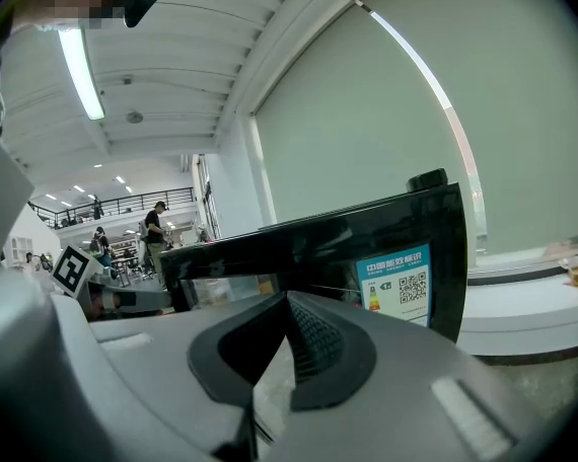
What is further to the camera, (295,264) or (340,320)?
(295,264)

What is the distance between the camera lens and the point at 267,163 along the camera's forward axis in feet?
6.037

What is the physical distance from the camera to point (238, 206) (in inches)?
90.61

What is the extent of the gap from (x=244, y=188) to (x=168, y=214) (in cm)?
344.2

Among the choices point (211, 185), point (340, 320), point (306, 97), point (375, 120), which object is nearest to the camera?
point (340, 320)

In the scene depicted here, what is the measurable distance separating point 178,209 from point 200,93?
3513mm

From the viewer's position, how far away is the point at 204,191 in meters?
3.890

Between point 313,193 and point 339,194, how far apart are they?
27.3cm

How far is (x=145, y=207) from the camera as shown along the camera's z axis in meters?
3.490

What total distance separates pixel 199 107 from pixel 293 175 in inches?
73.15

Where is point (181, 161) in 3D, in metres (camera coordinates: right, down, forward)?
(-3.262, -2.038, 3.762)

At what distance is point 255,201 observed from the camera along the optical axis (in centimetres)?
188.3

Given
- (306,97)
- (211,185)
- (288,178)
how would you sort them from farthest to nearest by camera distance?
(211,185)
(288,178)
(306,97)

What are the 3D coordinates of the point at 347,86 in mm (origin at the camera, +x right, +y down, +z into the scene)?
(454, -1098, 843)

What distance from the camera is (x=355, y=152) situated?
3.262 feet

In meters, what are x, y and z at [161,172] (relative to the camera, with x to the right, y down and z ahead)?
(-3.881, -1.704, 3.654)

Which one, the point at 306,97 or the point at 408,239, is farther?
the point at 306,97

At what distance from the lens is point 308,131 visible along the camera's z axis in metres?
1.248

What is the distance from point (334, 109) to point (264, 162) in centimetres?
113.1

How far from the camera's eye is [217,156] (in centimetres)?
268.9

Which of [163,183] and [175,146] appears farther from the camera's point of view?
[163,183]

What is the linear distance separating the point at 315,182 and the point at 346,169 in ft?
1.082

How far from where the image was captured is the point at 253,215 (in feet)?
6.579
